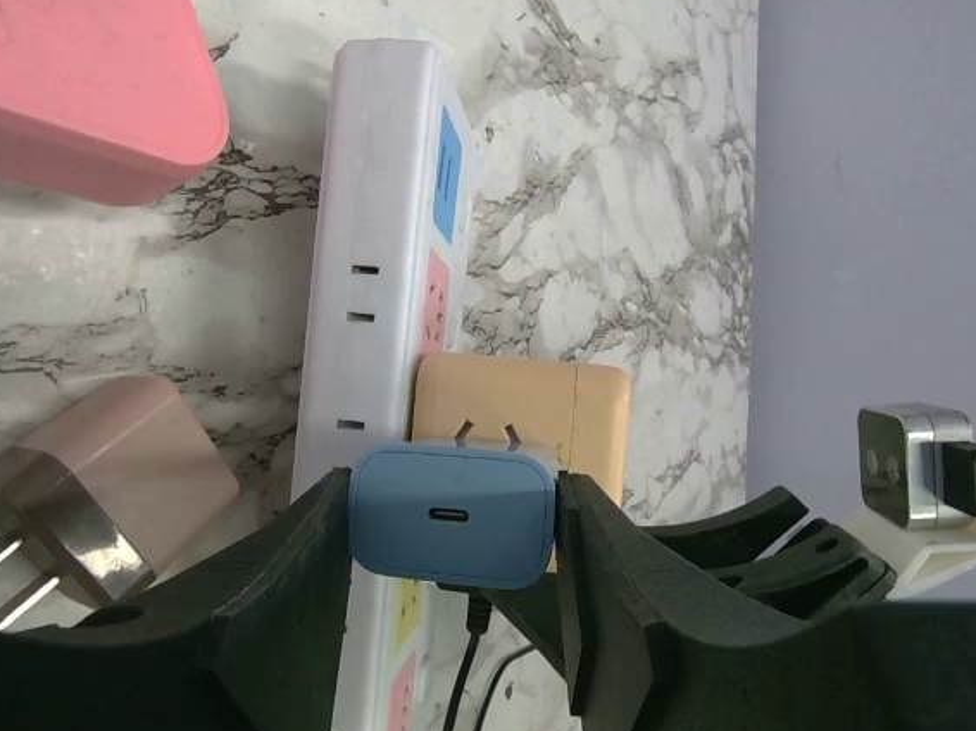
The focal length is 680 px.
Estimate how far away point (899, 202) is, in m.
0.63
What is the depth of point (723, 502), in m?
0.66
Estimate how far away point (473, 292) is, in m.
0.30
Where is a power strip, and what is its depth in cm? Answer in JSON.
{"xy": [399, 149], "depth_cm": 17.4}
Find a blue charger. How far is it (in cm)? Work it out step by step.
Location: (440, 514)
Opposite edges: (446, 581), (457, 447)
Size in the image = √((457 − 446)² + (581 − 447)²) = 134 px
Physical size ≈ 2.8 cm
Distance from the camera = focal length × physical size ÷ size in the image = 680 × 2.8 ÷ 134 = 14.2 cm
